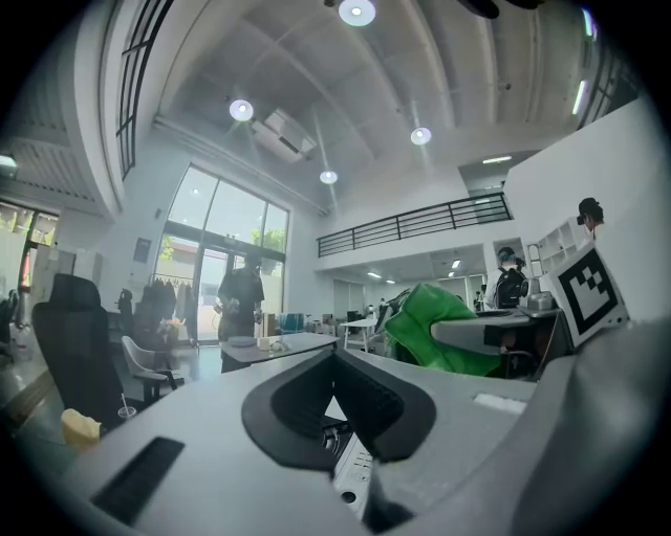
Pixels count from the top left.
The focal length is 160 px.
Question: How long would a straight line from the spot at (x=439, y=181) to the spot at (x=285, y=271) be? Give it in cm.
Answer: 537.9

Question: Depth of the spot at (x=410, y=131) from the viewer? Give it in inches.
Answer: 135.1

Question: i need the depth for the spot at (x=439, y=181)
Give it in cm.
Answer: 371.0

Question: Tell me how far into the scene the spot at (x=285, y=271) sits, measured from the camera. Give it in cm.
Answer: 489.9

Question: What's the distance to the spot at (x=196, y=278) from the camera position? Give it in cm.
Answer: 294.3

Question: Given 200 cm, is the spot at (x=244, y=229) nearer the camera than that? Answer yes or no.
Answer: No

